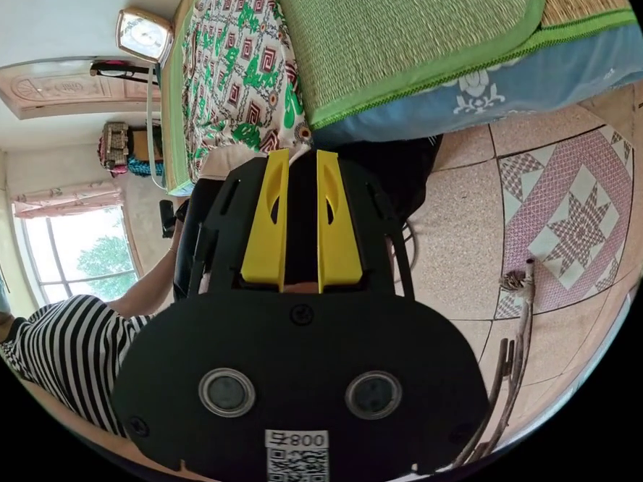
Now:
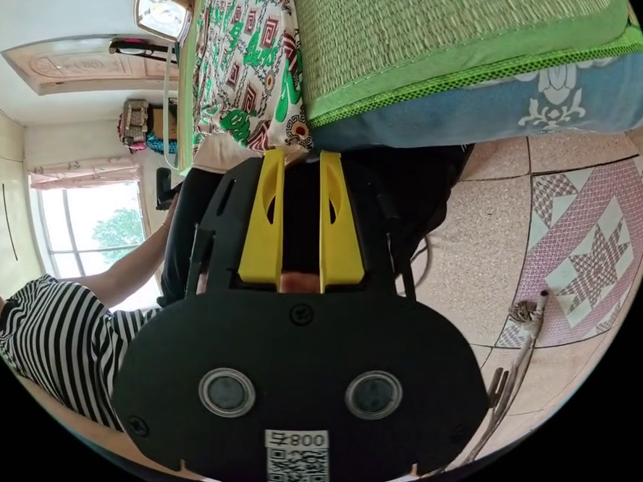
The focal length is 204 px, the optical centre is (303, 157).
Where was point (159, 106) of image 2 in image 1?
[139, 128]
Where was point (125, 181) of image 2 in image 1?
[107, 206]
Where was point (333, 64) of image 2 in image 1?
[326, 86]
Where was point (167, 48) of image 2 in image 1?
[148, 70]
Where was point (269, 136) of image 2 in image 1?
[280, 140]
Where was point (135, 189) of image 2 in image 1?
[118, 214]
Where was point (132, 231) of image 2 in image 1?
[116, 259]
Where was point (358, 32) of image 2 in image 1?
[341, 64]
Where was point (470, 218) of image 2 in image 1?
[446, 203]
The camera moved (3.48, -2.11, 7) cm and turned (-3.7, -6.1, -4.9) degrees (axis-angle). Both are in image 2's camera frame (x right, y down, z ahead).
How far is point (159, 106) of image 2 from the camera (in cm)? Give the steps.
Match in image 1: (139, 128)
Lens distortion: too large to triangulate
Depth ≈ 256.6 cm
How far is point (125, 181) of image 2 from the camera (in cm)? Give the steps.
Match in image 1: (107, 206)
Lens distortion: too large to triangulate
Depth ≈ 258.6 cm
